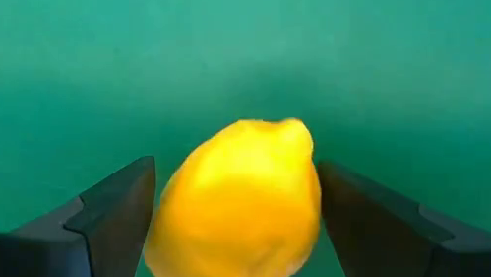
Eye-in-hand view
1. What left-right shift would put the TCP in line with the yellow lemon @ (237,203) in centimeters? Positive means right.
-0.3
